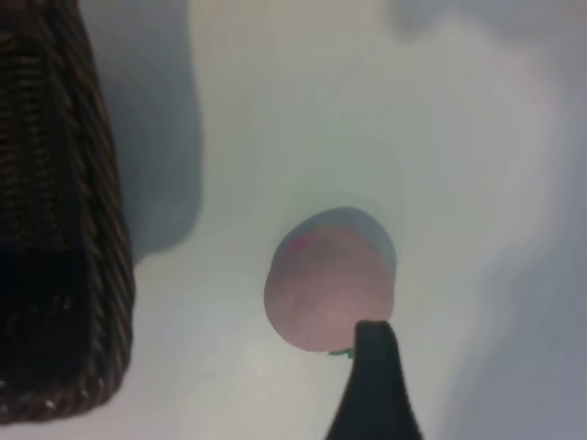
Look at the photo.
### what is distance of pixel column 238, row 397 to the camera
0.273m

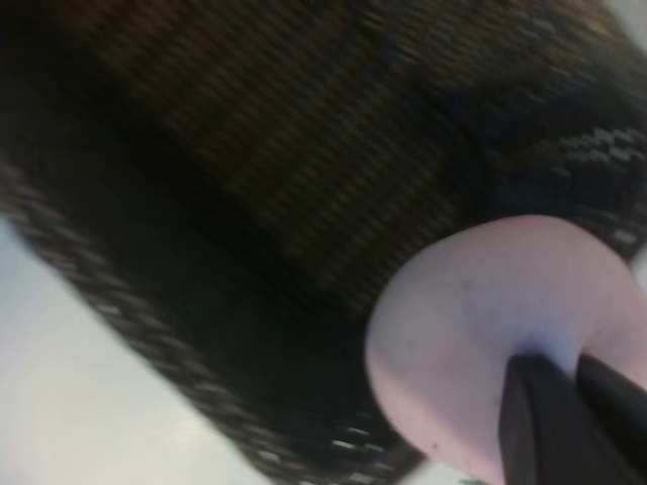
### what is distance of pixel column 479, row 199 to the camera
0.256m

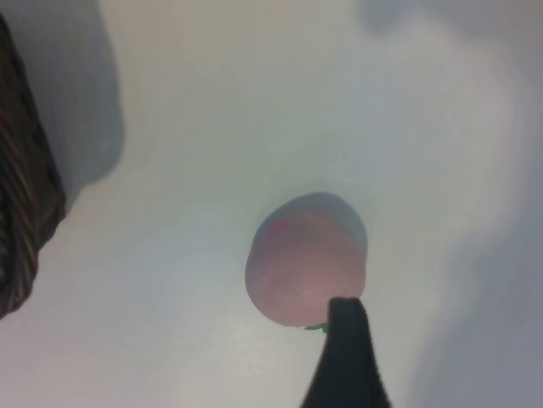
### what is distance of pixel column 132, row 86 to the camera
0.264m

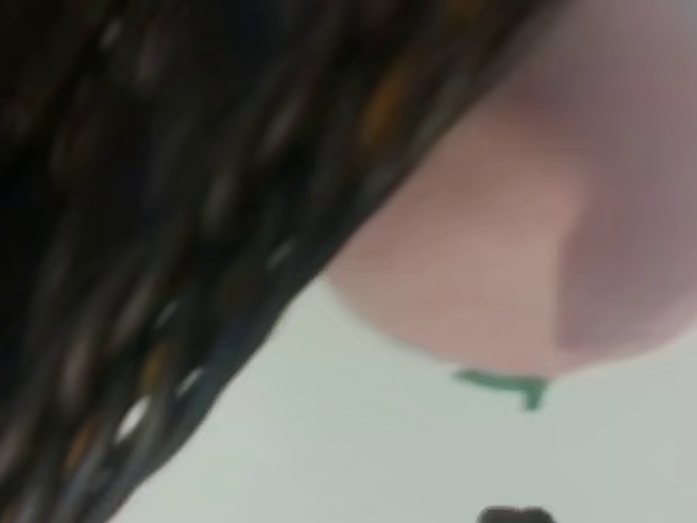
### what is distance of pixel column 495, row 470 to the camera
0.171m

